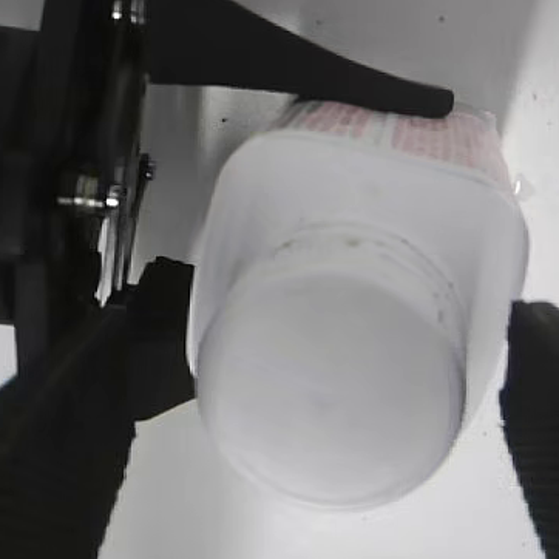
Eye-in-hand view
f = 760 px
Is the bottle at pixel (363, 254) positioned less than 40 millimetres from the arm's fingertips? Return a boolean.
True
